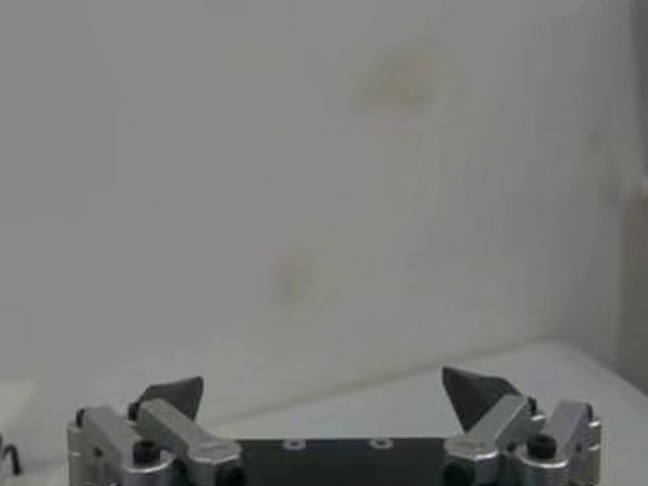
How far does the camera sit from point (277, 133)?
2.093 feet

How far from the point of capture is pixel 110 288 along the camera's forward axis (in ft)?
2.094

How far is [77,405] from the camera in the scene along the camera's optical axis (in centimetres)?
65.3

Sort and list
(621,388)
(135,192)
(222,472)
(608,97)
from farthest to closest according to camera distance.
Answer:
(608,97)
(135,192)
(621,388)
(222,472)

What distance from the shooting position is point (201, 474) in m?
0.143

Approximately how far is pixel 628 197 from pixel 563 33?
0.661ft

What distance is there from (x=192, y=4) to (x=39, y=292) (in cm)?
34.3

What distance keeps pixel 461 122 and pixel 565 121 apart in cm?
12.0

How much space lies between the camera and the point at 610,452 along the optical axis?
48.3 centimetres

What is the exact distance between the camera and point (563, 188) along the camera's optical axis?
693 mm

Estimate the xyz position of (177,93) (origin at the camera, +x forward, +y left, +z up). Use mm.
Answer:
(617, 153, 155)

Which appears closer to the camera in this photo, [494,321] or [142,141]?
[142,141]

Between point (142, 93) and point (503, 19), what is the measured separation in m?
0.392

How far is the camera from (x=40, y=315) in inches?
24.91

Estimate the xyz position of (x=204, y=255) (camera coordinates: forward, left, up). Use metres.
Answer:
(0.647, 0.130, -0.014)

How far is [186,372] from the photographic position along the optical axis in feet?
2.177

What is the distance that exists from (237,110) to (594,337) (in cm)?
49.3

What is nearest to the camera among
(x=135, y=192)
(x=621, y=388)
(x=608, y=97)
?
(x=621, y=388)

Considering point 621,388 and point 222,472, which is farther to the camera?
point 621,388

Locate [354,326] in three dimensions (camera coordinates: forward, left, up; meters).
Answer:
(0.682, -0.033, -0.095)

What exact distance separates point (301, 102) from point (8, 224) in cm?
33.5

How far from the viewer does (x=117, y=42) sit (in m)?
0.601

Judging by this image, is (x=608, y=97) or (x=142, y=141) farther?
(x=608, y=97)
